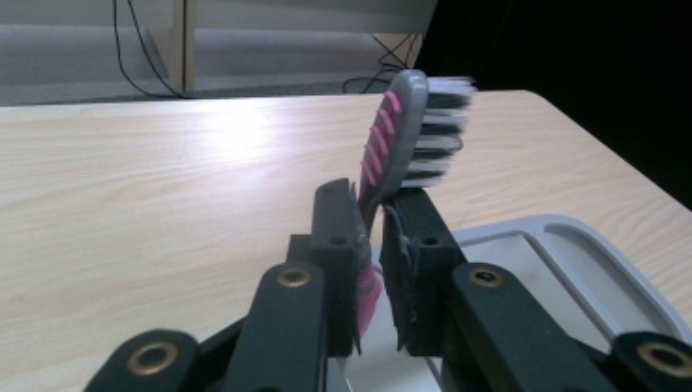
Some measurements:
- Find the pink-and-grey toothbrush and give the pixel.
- column 398, row 141
